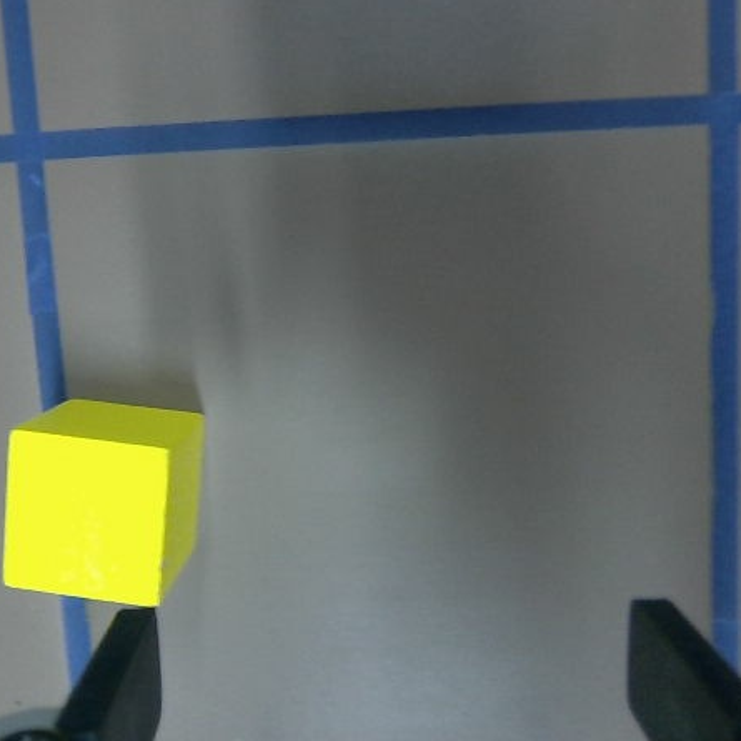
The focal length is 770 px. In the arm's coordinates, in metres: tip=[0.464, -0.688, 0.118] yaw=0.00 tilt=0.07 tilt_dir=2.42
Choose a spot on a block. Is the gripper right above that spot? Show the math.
Block: pixel (100, 473)
Where the gripper would land: (384, 481)
Offset right in the image ≈ -0.086 m
Offset up in the image ≈ 0.015 m
Image right, in the arm's axes = (cos(yaw), sin(yaw)) = (cos(0.00), sin(0.00)) = (1.000, 0.000)
Image up, in the arm's axes = (-sin(yaw), cos(yaw)) = (0.000, 1.000)
Move = offset right · image right + offset up · image up = -0.086 · (1.000, 0.000) + 0.015 · (0.000, 1.000) = (-0.086, 0.015) m
Target = tip + move = (0.464, -0.688) + (-0.086, 0.015) = (0.378, -0.673) m
Length of the move = √((-0.086)² + 0.015²) = 0.087 m
Lined up (within 0.02 m)? 0.087 ≥ 0.02, so no
